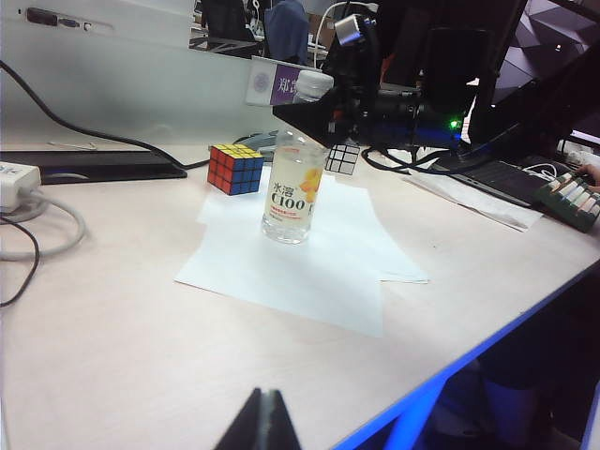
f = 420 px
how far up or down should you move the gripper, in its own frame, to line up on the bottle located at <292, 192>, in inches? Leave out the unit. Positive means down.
5.1
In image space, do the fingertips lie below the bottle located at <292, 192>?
yes
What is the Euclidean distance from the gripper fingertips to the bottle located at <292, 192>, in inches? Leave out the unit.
16.3
